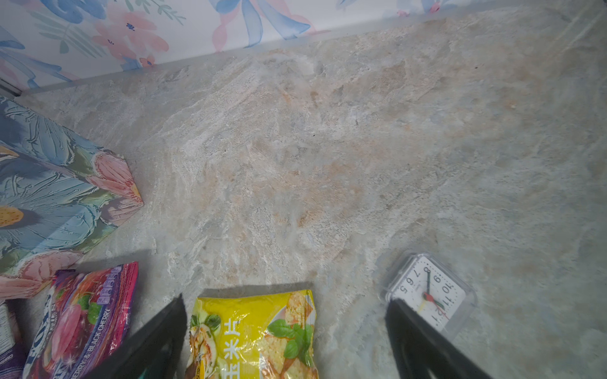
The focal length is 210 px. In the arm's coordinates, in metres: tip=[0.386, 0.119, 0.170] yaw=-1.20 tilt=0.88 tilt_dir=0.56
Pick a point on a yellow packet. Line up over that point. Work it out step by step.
Yellow packet: at (251, 336)
Going straight down, the gripper lands at: (317, 294)
Gap right in the picture ≈ -0.066 m
Gap up in the picture ≈ -0.034 m
Picture right, in the arm's axes = (cos(yaw), sin(yaw)) = (cos(-1.20), sin(-1.20)) = (0.362, -0.932)
Picture up, in the arm's axes = (-sin(yaw), cos(yaw)) = (0.932, 0.362)
Move = gap right * picture right + gap up * picture up = -0.066 * (0.362, -0.932) + (-0.034) * (0.932, 0.362) = (-0.056, 0.049) m
Goal = tip + move = (0.386, 0.119) + (-0.056, 0.049) = (0.330, 0.168) m
Distance to move = sqrt((-0.056)^2 + 0.049^2) = 0.074 m
Lined up before the move (within 0.02 m)? 0.074 >= 0.02, so no
